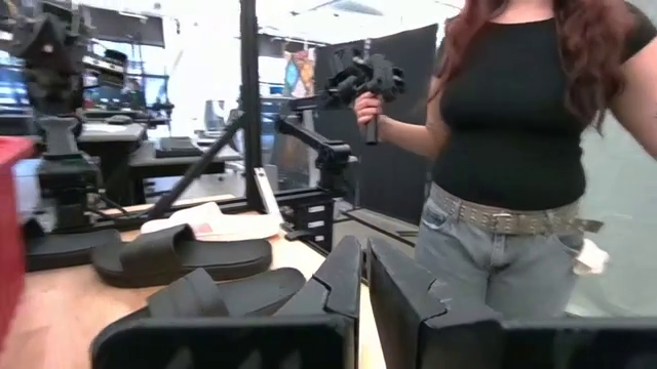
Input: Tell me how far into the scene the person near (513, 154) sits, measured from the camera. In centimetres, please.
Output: Approx. 57.8 cm
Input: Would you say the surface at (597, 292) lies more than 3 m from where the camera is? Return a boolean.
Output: False
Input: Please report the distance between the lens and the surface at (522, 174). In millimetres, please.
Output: Approx. 573 mm
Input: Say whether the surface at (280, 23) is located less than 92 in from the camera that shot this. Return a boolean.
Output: False
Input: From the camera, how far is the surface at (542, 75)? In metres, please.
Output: Approx. 0.535 m
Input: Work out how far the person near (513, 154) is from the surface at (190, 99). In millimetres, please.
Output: Approx. 4026 mm
